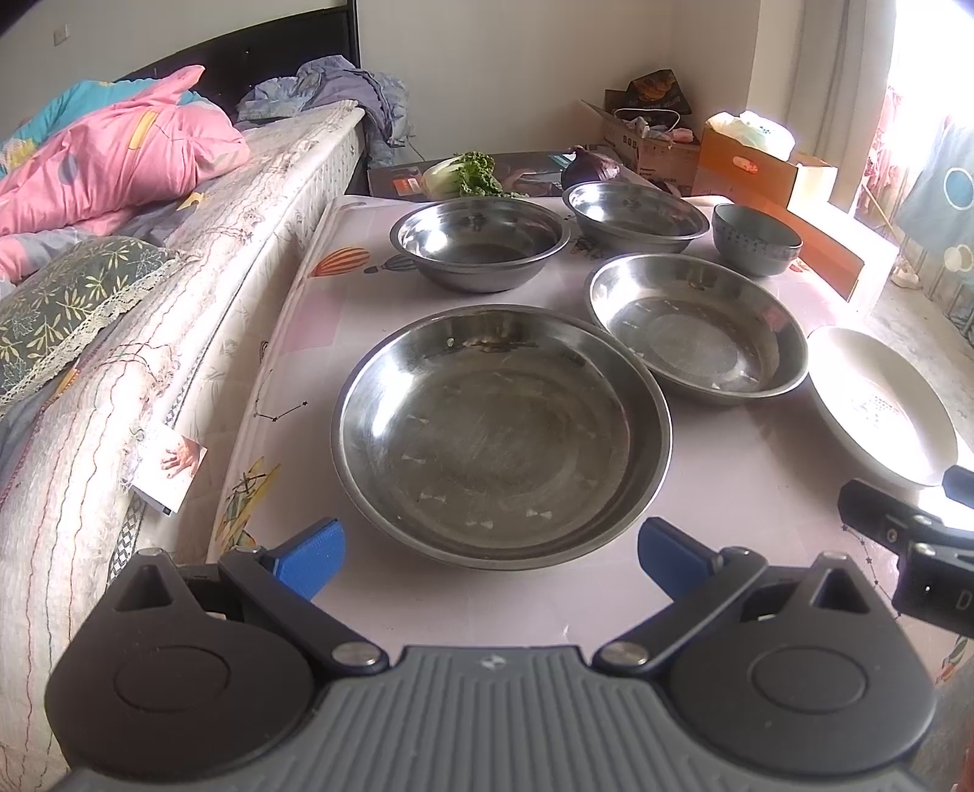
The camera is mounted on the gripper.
Question: In the image, to move the large steel plate at pixel (503, 435) to the purple cabbage, is the direction down or up?
Answer: up

Question: Quick one: the large steel plate at pixel (503, 435) wider than 40cm? Reply YES or NO.
Answer: NO

Question: Okay, so there's the large steel plate at pixel (503, 435). Is the purple cabbage farther from the camera than that, or closer?
Answer: farther

